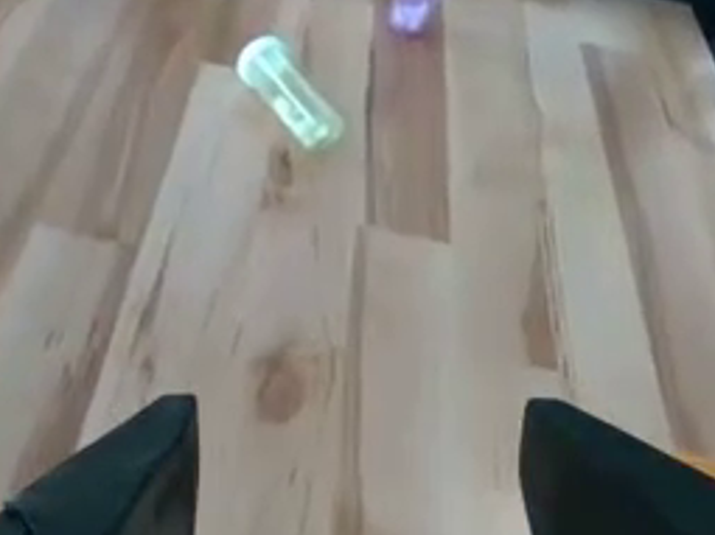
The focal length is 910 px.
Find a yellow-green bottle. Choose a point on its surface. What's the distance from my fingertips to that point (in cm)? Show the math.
Where the fingertips would meet: pixel (379, 443), depth ≈ 11.0 cm
Yellow-green bottle: pixel (273, 77), depth ≈ 45.1 cm
Ahead = object depth - fingertip depth = 45.1 - 11.0 = 34.1 cm
Right of the fingertips ≈ -2.1 cm
Down from the fingertips ≈ -12.2 cm
Total distance = √(ahead² + right² + down²) = √(34.1² + (-2.1)² + (-12.2)²) = 36.3 cm
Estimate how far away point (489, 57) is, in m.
0.532
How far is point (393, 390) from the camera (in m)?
0.346
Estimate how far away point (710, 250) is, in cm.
44.4
